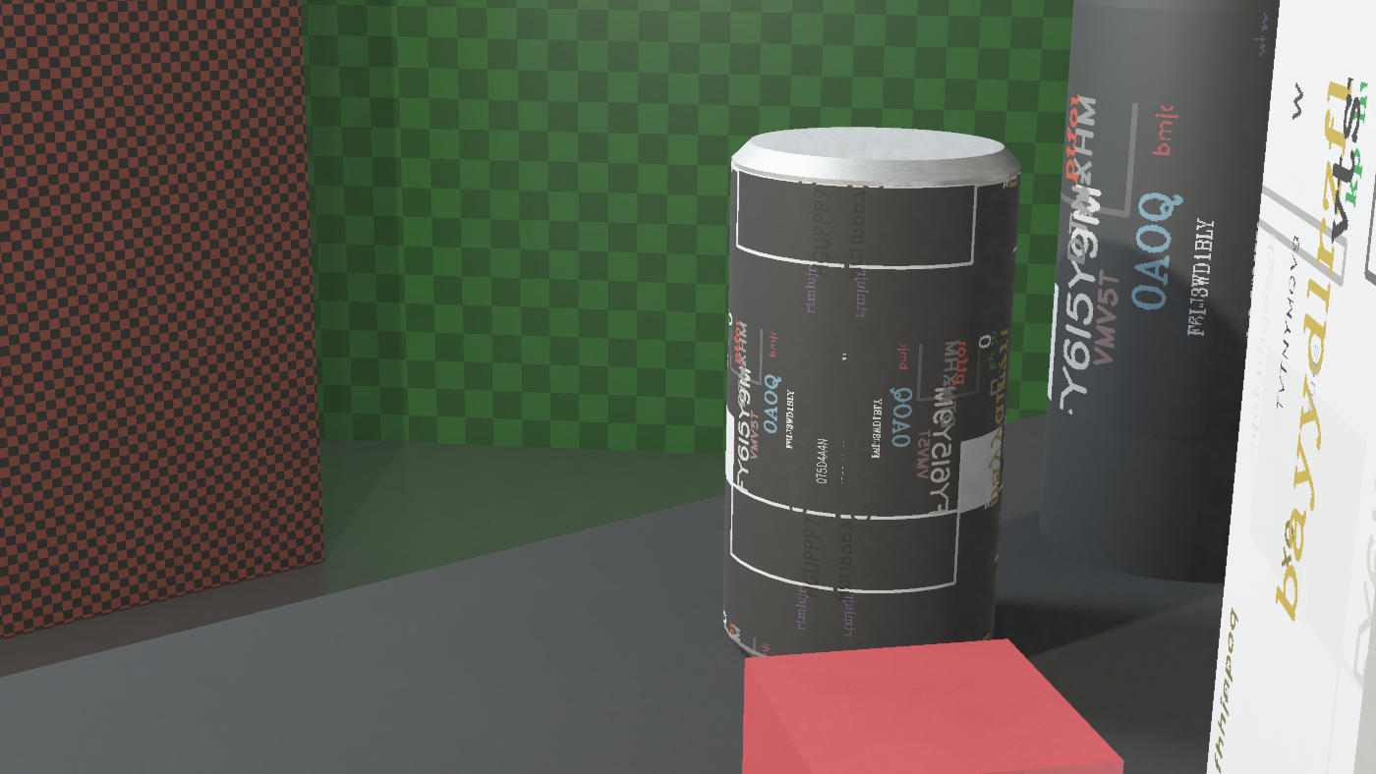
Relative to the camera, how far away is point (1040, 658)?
17.15 inches

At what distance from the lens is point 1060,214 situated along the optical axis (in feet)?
1.64

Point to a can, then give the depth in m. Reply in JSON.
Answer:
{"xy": [867, 387], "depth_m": 0.396}

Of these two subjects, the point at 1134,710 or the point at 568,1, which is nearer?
the point at 1134,710

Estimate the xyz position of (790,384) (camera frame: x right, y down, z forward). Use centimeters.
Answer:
(2.3, -0.1, 40.2)

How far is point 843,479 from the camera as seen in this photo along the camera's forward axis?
402 millimetres

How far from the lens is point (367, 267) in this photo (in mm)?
3689

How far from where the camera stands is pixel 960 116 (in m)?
3.50

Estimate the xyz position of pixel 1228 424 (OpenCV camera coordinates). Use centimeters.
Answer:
(14.1, 1.0, 47.4)

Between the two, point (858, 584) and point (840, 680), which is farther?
point (858, 584)

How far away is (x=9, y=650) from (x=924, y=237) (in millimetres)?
2597

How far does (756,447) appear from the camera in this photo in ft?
1.36

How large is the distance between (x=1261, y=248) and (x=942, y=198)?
4.84 inches

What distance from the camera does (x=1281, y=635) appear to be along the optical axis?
0.827 feet

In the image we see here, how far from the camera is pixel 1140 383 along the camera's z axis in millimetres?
478

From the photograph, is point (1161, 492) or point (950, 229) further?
point (1161, 492)

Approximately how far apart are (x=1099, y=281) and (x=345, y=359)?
3364 mm

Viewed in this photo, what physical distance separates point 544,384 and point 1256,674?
3476 mm
